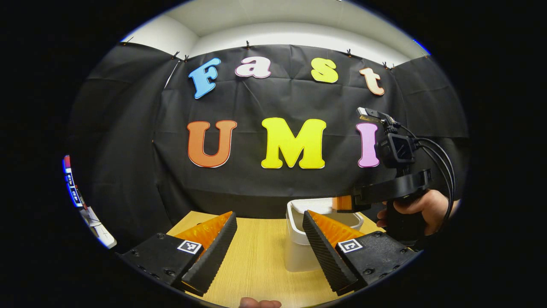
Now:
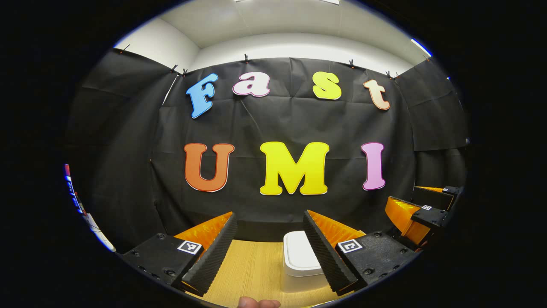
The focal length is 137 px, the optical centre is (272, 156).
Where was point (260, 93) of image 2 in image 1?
[261, 75]
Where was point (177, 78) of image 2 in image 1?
[179, 64]
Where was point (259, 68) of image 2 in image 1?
[260, 53]
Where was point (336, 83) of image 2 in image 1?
[334, 68]
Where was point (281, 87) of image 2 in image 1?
[281, 70]
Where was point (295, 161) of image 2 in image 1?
[295, 135]
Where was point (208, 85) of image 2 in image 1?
[211, 68]
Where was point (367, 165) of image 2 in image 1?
[362, 143]
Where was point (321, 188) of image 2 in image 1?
[319, 162]
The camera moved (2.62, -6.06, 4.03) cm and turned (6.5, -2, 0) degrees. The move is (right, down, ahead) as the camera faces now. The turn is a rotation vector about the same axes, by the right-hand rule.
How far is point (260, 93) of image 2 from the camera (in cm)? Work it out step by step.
Same point in image 1: (261, 75)
Lens distortion: too large to triangulate
Depth ≈ 68.7 cm
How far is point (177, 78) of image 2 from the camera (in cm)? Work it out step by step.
Same point in image 1: (179, 64)
Lens distortion: too large to triangulate
Depth ≈ 65.6 cm
